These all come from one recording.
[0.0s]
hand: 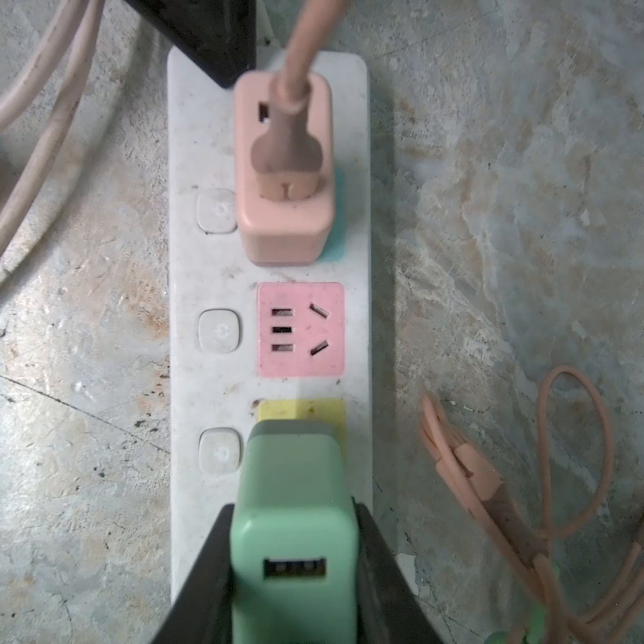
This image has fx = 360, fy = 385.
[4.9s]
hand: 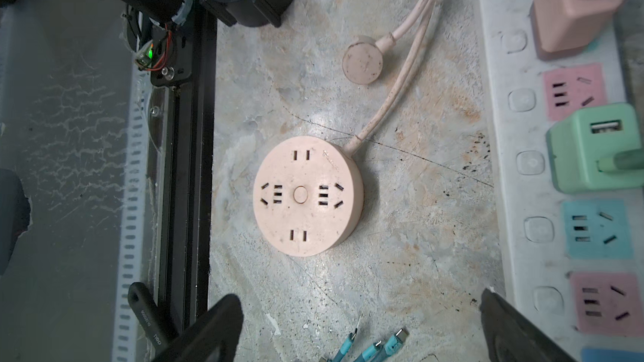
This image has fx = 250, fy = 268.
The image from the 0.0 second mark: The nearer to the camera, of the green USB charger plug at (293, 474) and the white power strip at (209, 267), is the green USB charger plug.
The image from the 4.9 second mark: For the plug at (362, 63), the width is 3.6 cm.
